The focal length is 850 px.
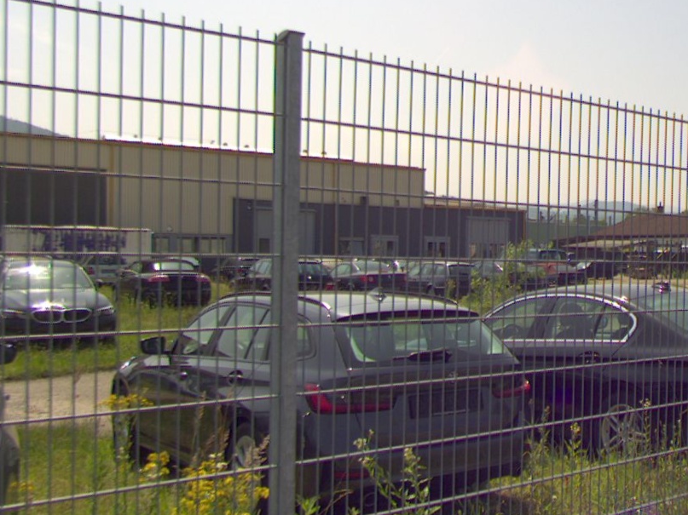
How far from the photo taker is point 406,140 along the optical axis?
9.11 feet

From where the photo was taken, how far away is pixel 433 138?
110 inches

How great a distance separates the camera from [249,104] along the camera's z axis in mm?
2531

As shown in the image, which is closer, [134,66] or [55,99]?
[55,99]

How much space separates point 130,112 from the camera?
7.85ft

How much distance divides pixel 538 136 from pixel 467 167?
31 centimetres

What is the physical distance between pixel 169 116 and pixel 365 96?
58cm

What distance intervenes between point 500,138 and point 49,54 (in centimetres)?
142

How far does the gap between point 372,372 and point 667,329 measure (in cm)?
196

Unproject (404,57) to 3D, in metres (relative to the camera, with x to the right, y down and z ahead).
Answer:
(0.20, -0.63, 2.79)

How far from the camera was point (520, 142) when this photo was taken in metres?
2.96

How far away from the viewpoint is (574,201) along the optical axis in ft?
10.4

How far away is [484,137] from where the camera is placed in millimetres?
2914

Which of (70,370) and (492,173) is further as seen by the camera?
(70,370)

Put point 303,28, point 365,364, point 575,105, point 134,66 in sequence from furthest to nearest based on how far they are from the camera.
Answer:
point 365,364 → point 575,105 → point 303,28 → point 134,66

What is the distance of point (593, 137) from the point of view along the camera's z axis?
3198 mm

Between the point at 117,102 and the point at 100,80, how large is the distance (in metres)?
0.07

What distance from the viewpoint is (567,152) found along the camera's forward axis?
10.2 ft

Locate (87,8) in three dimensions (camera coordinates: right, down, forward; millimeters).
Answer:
(-634, -611, 2343)

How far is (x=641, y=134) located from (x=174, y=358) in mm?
4691

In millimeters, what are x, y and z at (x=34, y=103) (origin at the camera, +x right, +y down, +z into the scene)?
(-714, -353, 2204)

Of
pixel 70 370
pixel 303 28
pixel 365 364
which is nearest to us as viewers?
pixel 303 28

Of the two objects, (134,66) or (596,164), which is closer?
(134,66)
